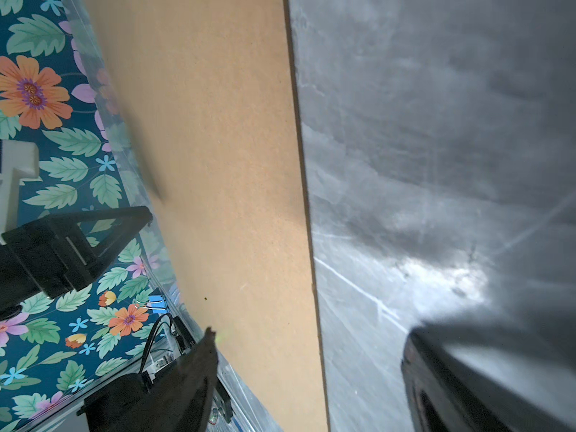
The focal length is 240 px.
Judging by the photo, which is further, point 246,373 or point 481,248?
point 246,373

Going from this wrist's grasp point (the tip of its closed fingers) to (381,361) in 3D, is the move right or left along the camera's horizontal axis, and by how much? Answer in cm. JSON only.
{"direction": "right", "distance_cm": 3.8}

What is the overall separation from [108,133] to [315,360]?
0.496 meters

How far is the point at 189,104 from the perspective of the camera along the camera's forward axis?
17.1cm

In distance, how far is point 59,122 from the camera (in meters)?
0.478

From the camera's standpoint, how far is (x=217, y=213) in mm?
197

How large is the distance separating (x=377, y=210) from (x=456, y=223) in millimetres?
26

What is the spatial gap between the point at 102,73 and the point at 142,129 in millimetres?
126

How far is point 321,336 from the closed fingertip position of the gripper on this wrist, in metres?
0.056

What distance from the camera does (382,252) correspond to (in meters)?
0.093

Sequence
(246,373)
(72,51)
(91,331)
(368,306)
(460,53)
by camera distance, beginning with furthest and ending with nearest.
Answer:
(91,331) → (72,51) → (246,373) → (368,306) → (460,53)

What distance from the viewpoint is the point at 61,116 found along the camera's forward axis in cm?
47.7

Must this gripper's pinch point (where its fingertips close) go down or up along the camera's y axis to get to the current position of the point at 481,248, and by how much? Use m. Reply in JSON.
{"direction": "up", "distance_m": 0.039}

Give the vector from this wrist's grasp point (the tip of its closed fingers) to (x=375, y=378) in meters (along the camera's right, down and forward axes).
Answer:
(0.037, 0.029, 0.026)

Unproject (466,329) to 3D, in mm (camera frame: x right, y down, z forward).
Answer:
(60, 36, 77)

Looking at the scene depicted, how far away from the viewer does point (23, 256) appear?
8.75 inches

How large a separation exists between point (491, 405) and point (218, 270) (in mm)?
212

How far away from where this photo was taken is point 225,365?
0.353 meters

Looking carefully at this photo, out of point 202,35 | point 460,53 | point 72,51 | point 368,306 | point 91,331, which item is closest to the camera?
point 460,53

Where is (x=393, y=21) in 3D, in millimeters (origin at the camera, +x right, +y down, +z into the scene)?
(30, -51, 64)

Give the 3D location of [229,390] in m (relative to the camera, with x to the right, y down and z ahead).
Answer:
(-0.087, 0.249, 0.384)

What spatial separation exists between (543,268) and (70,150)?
67.1cm

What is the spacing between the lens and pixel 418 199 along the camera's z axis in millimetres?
75

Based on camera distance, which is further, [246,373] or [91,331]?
[91,331]

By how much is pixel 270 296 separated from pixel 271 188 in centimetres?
7.9

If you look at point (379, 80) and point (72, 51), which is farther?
point (72, 51)

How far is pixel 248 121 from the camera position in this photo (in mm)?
128
